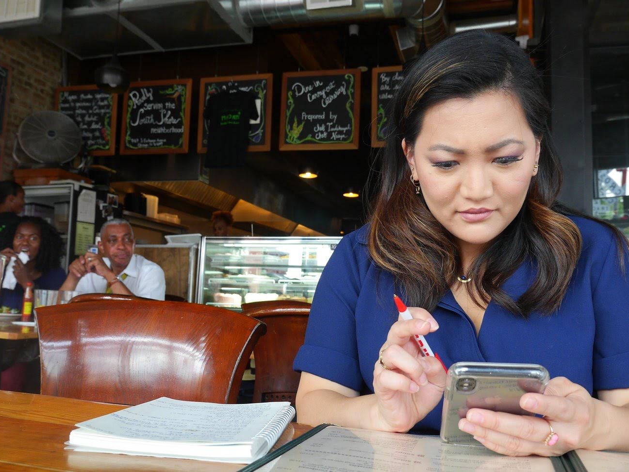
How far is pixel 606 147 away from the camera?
3.01 meters

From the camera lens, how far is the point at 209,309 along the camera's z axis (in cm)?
126

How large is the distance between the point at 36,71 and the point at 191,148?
1715mm

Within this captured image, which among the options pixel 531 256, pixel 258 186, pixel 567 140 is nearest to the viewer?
pixel 531 256

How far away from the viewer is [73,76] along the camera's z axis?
640 cm

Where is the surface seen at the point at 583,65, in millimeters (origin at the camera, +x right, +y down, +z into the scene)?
(1334, -846, 2903)

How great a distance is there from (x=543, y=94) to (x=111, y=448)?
1136mm

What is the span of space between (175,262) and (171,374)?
3989mm

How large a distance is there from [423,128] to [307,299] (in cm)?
352

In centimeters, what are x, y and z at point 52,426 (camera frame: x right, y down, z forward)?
(-37, 27, 83)

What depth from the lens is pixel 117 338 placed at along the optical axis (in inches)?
51.2

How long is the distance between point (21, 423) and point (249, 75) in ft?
17.1

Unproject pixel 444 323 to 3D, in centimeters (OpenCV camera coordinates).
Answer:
(27, 18, 120)

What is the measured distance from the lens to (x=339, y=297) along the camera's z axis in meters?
1.28

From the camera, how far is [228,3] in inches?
198

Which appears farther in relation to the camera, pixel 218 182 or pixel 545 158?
pixel 218 182

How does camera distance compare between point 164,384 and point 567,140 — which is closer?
point 164,384

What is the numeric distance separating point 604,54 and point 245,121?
10.9ft

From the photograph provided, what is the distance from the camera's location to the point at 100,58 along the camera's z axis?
20.9 feet

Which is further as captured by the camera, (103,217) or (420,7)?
(103,217)

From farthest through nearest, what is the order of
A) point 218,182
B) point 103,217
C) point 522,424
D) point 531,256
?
point 218,182
point 103,217
point 531,256
point 522,424

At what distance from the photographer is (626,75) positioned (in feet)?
9.84

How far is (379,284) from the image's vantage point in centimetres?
128
